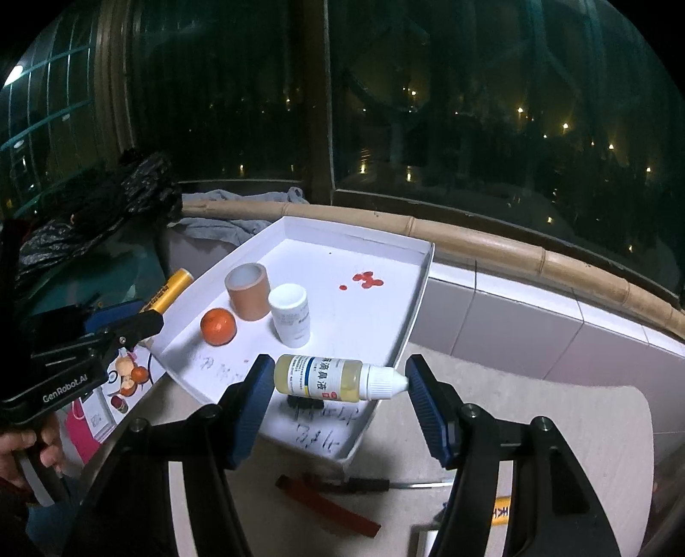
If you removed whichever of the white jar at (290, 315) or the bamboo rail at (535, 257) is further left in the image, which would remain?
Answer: the bamboo rail
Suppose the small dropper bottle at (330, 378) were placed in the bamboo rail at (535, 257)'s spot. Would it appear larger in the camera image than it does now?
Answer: no
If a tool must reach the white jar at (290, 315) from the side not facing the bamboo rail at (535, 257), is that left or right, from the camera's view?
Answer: left
